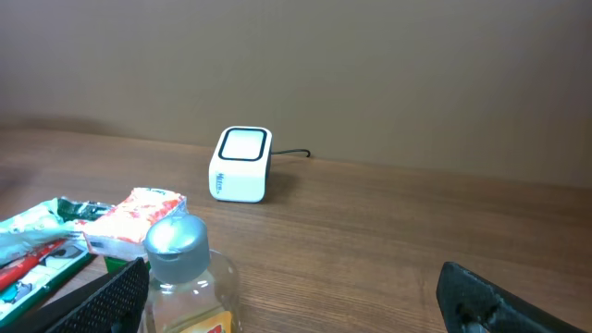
- Give me the fingertip distance to the yellow bottle. Reply in plain English.
- The separation between the fingertips and the yellow bottle measures 3.8 inches.
